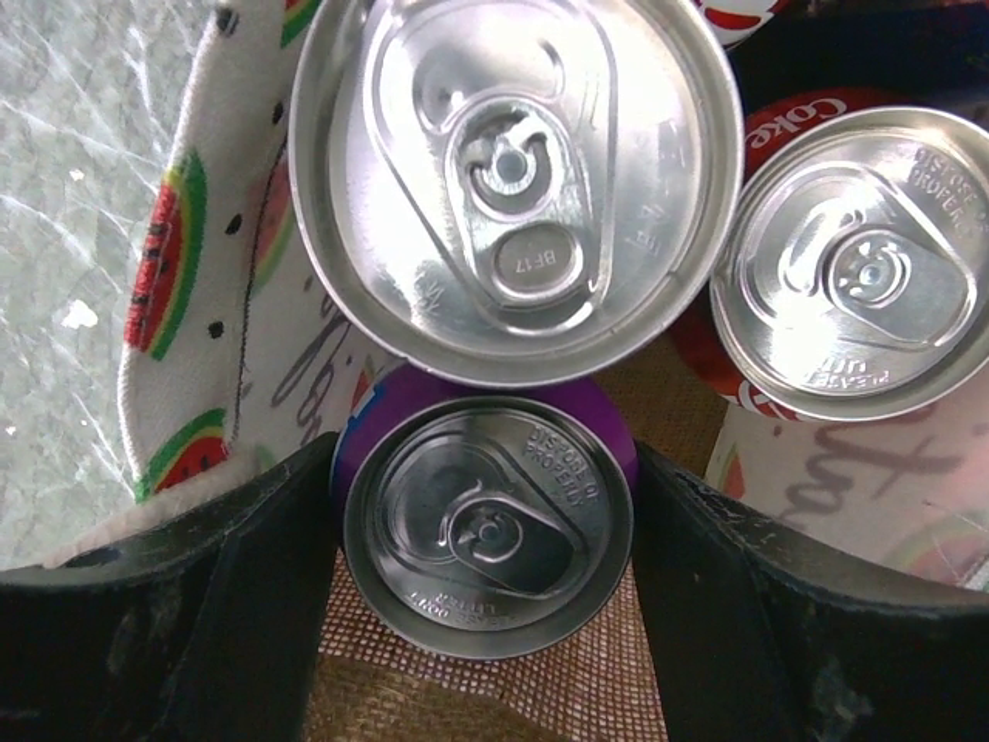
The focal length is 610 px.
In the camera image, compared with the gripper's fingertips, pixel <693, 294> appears higher.
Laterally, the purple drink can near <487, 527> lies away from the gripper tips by 0.2 cm to the left.
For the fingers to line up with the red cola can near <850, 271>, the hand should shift 5.9 cm to the right.
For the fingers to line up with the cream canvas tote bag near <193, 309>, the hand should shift 4.7 cm to the left.
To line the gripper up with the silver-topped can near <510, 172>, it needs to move 0.1 cm to the right.
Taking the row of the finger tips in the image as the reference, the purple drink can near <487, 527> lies below it.
